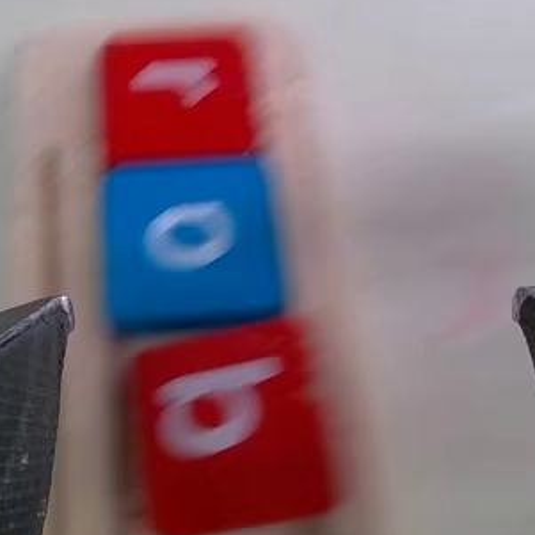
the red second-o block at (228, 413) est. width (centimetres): 2.7
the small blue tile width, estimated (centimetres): 2.9
